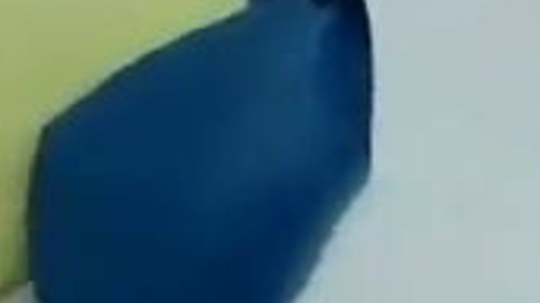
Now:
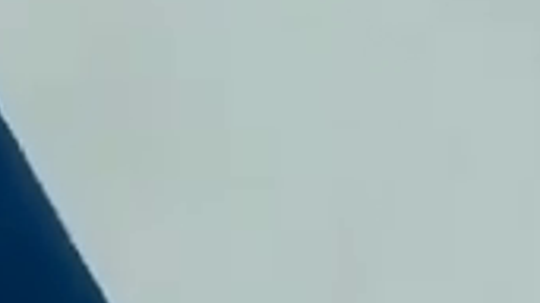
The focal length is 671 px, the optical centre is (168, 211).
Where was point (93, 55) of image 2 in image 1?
out of view
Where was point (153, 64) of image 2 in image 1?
out of view
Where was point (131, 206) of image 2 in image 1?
out of view
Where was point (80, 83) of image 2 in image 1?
out of view
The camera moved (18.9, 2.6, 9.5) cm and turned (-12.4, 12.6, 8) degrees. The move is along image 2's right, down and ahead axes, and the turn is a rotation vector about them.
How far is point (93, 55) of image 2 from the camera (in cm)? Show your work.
In image 1: out of view, so can't triangulate
Depth by eye: about 17.4 cm
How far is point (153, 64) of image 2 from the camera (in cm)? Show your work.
In image 1: out of view, so can't triangulate
Depth by eye: about 17.9 cm
